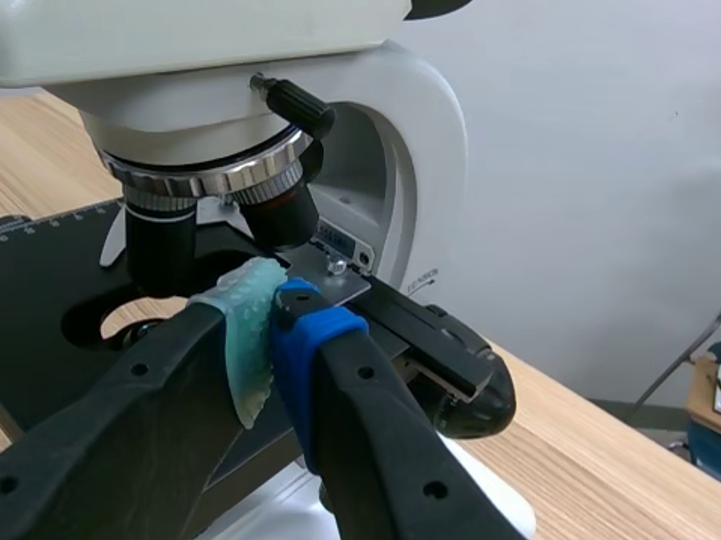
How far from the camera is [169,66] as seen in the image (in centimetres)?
11.3

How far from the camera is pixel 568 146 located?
1.169m

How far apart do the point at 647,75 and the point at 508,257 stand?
447 millimetres

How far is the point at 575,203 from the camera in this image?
4.044ft

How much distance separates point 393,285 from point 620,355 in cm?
127.8

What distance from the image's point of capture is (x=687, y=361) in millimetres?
1178

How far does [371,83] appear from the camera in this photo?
0.582 ft

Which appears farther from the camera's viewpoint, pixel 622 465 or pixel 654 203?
pixel 654 203

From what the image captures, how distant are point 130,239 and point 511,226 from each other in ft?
3.864

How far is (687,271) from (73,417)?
1380 mm

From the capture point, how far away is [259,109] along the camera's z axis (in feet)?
0.474

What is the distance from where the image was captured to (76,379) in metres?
0.163

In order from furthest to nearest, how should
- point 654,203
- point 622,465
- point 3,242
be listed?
point 654,203 → point 622,465 → point 3,242

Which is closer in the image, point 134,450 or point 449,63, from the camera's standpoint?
point 134,450

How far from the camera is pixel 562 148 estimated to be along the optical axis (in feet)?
3.851

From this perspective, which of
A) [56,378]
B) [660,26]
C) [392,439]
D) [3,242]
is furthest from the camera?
[660,26]

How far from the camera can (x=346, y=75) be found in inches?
6.59

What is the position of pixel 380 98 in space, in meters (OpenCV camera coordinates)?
(0.006, -0.053, 0.185)

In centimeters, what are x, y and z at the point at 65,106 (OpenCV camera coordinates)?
(-39.6, -22.0, 77.1)

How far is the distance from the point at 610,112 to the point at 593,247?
0.956 ft

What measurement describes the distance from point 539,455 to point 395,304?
254 mm

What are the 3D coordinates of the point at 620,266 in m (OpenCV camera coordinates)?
(0.553, -0.006, 1.283)
